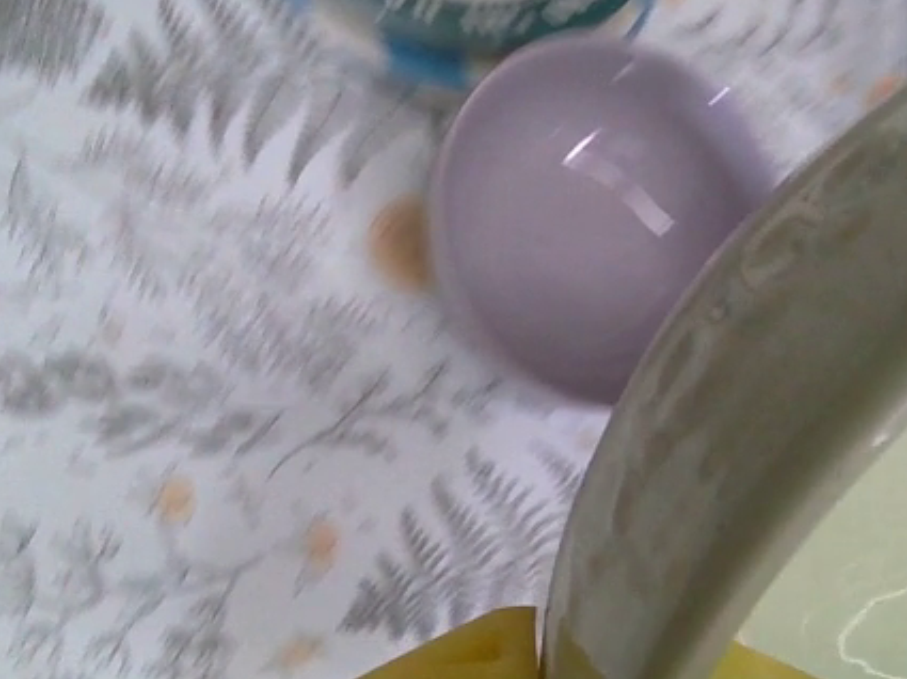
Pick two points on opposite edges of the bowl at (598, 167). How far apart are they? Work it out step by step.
Real span ≈ 14.5 cm
Edges: (473, 341), (680, 64)
Apparent span = √((680 - 473)² + (341 - 64)²) = 346 px
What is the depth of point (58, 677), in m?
0.299
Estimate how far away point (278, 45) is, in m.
0.348
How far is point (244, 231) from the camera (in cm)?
33.6
